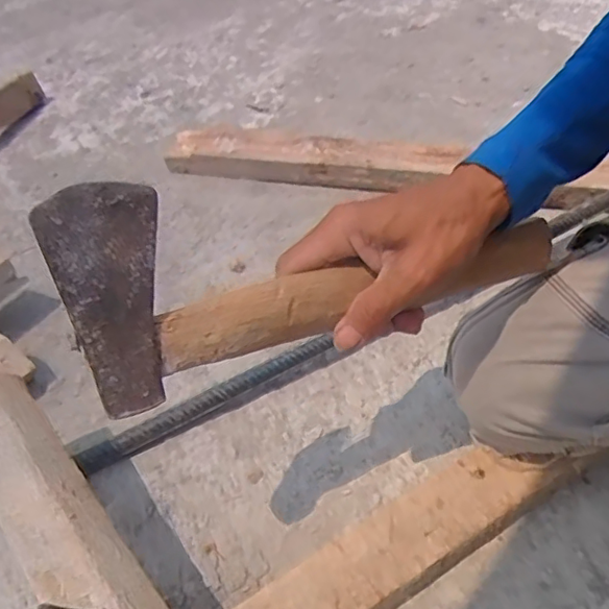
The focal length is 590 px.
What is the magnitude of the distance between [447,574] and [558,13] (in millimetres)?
1162

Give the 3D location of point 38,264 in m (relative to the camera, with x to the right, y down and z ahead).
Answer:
(-0.333, -0.050, 0.736)

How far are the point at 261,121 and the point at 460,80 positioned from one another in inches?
13.94

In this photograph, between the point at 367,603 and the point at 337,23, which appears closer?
the point at 367,603

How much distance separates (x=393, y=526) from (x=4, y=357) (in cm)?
39.4

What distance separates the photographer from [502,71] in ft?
3.386

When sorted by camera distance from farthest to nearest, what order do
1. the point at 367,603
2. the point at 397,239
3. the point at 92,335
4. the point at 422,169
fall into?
1. the point at 422,169
2. the point at 367,603
3. the point at 397,239
4. the point at 92,335

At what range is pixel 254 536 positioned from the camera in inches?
18.91

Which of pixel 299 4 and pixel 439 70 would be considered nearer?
pixel 439 70

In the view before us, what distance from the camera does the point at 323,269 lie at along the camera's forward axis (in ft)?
1.171

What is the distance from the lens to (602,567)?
1.493 feet

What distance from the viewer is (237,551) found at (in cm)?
47.2

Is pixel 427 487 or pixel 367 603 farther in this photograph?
pixel 427 487

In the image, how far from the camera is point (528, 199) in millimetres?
364

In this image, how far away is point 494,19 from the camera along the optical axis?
1202 mm

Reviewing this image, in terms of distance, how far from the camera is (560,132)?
0.346 m

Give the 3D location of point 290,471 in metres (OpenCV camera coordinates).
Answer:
(-0.013, 0.149, 0.524)

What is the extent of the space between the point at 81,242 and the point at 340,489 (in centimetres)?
32.3

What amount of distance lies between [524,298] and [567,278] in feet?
0.113

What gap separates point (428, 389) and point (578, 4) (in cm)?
106.3

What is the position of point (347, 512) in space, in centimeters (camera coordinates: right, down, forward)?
(3.6, 17.5, 49.4)

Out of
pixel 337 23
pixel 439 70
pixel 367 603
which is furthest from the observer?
pixel 337 23

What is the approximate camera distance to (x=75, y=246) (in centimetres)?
28.3
